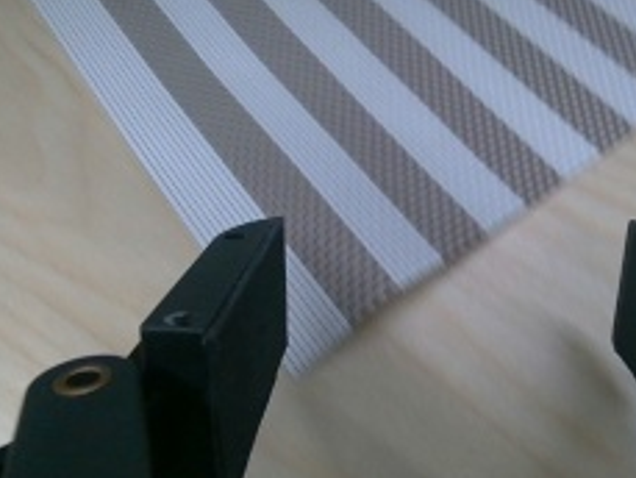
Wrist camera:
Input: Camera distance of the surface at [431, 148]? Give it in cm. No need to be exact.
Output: 13 cm
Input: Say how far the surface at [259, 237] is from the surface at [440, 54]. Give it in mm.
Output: 84 mm
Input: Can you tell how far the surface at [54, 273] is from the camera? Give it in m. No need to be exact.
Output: 0.13 m
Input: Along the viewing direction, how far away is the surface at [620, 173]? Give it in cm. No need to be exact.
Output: 13 cm
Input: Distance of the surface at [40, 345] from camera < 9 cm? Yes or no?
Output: No
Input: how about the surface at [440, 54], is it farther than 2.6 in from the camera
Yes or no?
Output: Yes
